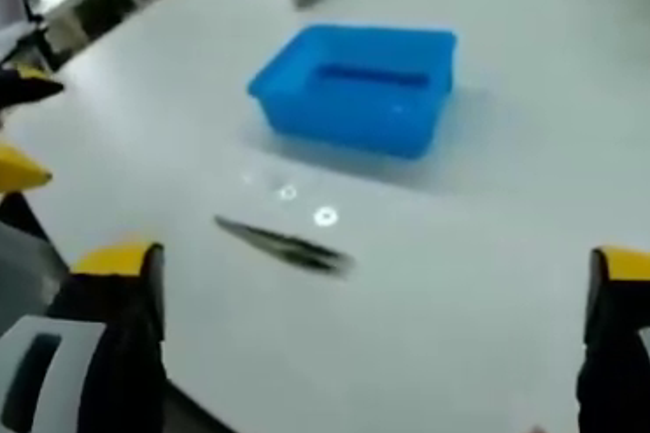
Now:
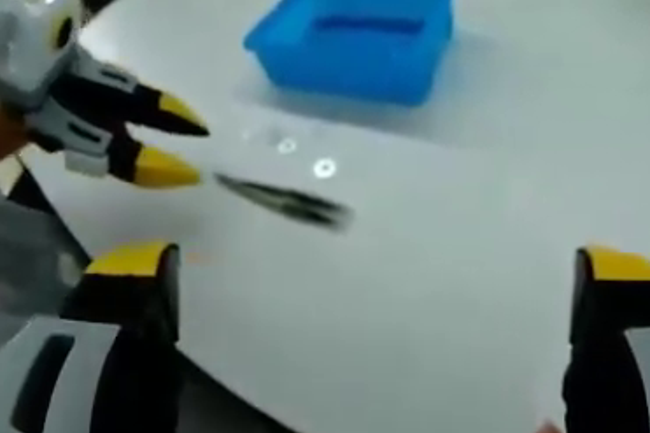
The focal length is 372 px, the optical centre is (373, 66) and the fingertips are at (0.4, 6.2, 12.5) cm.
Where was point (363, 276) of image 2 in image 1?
[363, 320]
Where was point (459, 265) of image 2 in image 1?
[458, 309]
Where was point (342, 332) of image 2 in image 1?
[342, 372]
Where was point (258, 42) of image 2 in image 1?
[261, 89]
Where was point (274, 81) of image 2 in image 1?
[275, 128]
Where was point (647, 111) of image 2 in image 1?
[640, 160]
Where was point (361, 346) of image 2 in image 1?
[361, 386]
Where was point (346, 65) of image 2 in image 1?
[350, 117]
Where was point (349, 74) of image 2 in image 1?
[352, 126]
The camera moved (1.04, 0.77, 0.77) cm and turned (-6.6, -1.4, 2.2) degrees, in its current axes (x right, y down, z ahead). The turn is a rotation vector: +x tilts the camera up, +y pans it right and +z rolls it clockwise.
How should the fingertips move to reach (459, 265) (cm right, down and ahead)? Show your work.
In image 1: (458, 309)
Lens distortion: too large to triangulate
Depth: about 19.0 cm
Right of the camera: about 5.0 cm
Down from the camera: about 11.6 cm
Offset = (right, down, depth) - fingertips = (5.0, 11.6, 19.0) - (0.4, 6.2, 12.5) = (4.6, 5.4, 6.5) cm
Between the fingers? no
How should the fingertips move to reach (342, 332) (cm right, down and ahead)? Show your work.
In image 1: (342, 372)
Lens distortion: too large to triangulate
Depth: about 17.1 cm
Right of the camera: about -1.8 cm
Down from the camera: about 15.1 cm
Offset = (right, down, depth) - fingertips = (-1.8, 15.1, 17.1) - (0.4, 6.2, 12.5) = (-2.2, 8.9, 4.6) cm
Between the fingers? no
